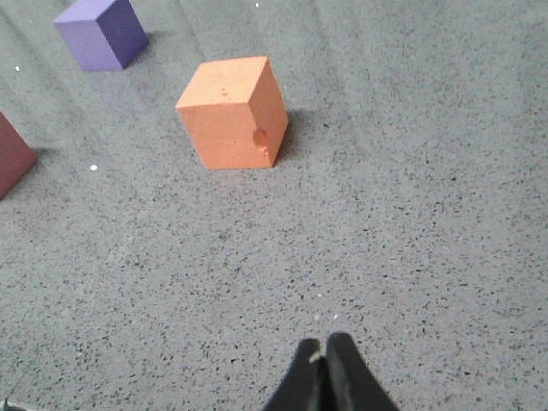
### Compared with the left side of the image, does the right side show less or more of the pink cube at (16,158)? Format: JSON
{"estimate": "less"}

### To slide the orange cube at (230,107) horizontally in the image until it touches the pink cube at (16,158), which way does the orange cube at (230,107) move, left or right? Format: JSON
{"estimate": "left"}

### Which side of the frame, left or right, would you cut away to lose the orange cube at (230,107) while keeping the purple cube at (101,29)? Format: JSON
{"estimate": "right"}

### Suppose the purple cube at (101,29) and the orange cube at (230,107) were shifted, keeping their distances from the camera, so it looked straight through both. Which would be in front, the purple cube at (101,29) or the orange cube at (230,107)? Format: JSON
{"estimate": "the orange cube"}

